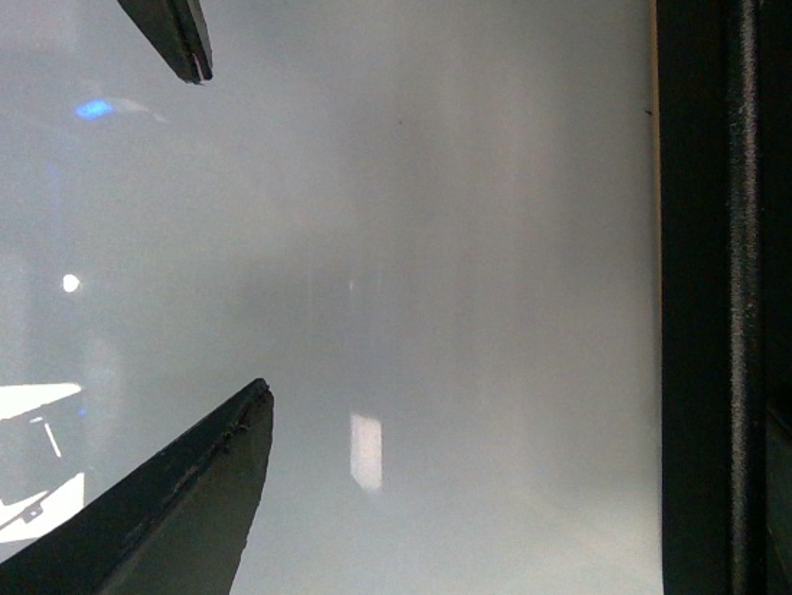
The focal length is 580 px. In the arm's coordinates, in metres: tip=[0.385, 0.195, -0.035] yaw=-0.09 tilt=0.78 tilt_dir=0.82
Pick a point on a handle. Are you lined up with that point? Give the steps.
Handle: pixel (743, 288)
Spot straight below the gripper: (304, 357)
Gap right in the picture ≈ 0.006 m
Gap up in the picture ≈ 0.020 m
Picture right, in the arm's axes = (cos(yaw), sin(yaw)) = (cos(-0.09), sin(-0.09)) = (0.996, -0.090)
Picture up, in the arm's axes = (-sin(yaw), cos(yaw)) = (0.090, 0.996)
Move = gap right * picture right + gap up * picture up = 0.006 * (0.996, -0.090) + 0.020 * (0.090, 0.996) = (0.008, 0.019) m
Target = tip + move = (0.385, 0.195) + (0.008, 0.019) = (0.393, 0.214) m
Distance to move = sqrt(0.008^2 + 0.019^2) = 0.021 m
Lined up (within 0.02 m)? 0.021 >= 0.02, so no
